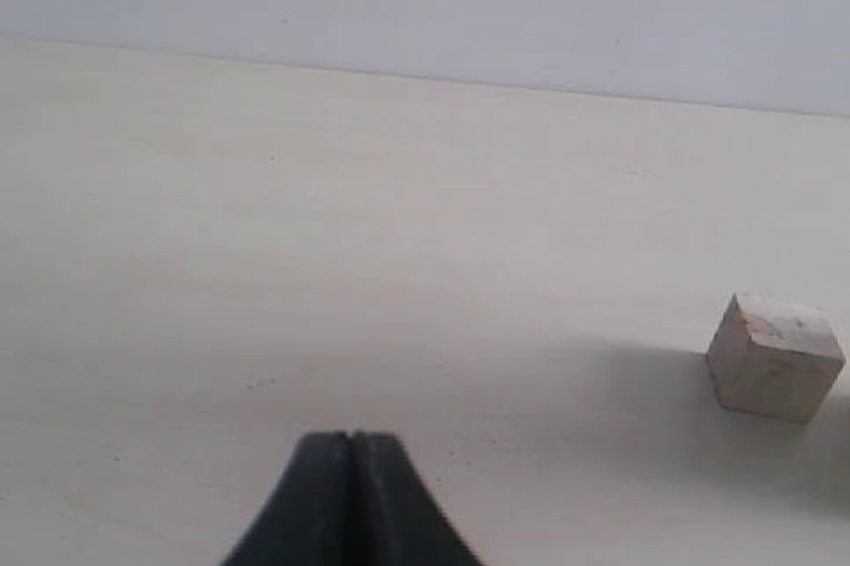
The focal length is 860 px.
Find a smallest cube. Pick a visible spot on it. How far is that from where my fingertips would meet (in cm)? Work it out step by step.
Where the fingertips would meet: pixel (360, 497), depth ~ 12.0 cm
Smallest cube: pixel (776, 359), depth ~ 37.8 cm
Ahead = object depth - fingertip depth = 37.8 - 12.0 = 25.8 cm
Right of the fingertips ~ 18.4 cm
Down from the fingertips ~ 0.8 cm
Distance = sqrt(ahead**2 + right**2 + down**2) = sqrt(25.8**2 + 18.4**2 + 0.8**2) = 31.7 cm
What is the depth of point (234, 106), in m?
0.604
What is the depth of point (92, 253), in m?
0.446
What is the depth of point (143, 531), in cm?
31.3
